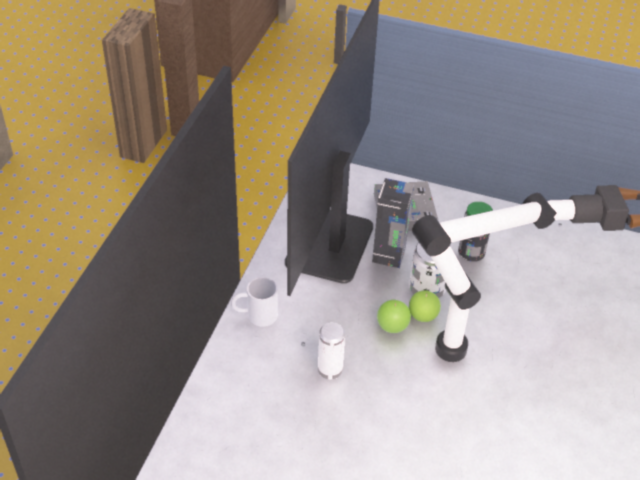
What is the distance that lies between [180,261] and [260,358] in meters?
0.48

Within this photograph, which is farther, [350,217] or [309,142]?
[350,217]

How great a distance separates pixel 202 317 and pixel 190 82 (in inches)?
46.30

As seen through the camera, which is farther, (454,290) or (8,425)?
(454,290)

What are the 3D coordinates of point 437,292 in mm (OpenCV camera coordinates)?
(267, 119, 2263)

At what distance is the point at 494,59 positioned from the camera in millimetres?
2665

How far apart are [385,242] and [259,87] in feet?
6.38

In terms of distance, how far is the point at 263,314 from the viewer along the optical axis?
218.8 cm

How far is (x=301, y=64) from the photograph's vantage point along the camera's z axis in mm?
4215

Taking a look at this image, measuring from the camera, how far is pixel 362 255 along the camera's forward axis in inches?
93.31

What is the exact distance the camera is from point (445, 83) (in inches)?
109.06

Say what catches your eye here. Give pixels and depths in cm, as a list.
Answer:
- monitor (330, 168): 216.5 cm
- can (331, 350): 204.5 cm

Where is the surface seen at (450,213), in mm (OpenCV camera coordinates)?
(326, -66, 2484)

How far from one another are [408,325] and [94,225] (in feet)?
5.41

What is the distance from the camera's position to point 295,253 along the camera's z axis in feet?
6.67

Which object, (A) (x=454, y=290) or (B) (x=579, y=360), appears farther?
(B) (x=579, y=360)

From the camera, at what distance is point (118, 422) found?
7.834 feet

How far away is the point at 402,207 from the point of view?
2209 mm
